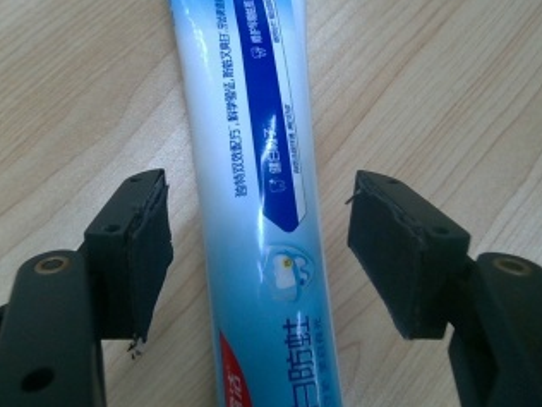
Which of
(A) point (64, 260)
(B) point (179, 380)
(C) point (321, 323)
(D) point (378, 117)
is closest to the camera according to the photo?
(A) point (64, 260)

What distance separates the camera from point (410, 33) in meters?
0.164

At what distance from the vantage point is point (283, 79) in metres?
0.122

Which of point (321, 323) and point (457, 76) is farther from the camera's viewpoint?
point (457, 76)

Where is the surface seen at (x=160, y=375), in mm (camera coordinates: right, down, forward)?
(-39, 61, 127)

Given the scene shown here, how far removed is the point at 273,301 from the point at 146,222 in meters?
0.043

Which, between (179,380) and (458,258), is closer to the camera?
(458,258)

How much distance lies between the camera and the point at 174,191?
0.138 meters

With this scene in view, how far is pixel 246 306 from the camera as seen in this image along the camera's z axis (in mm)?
105

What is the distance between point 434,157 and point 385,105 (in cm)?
2.9

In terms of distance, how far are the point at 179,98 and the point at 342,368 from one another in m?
0.119

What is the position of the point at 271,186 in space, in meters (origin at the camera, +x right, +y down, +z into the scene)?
(0.000, -0.005, 0.111)

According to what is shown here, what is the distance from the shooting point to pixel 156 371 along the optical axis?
12.7 centimetres

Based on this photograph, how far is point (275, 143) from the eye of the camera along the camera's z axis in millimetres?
115

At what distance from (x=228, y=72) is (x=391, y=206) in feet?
0.221

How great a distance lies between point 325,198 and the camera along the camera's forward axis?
14.8 cm

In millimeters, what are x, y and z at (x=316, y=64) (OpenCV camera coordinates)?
(18, -57, 155)

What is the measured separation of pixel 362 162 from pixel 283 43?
5.6 cm

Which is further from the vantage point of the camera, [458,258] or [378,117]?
[378,117]

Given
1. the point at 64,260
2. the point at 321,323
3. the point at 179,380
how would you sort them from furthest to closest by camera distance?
the point at 179,380 > the point at 321,323 > the point at 64,260

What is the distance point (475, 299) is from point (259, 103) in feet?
0.259

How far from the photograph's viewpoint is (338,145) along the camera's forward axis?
0.151 m

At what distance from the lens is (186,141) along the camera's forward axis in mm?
142
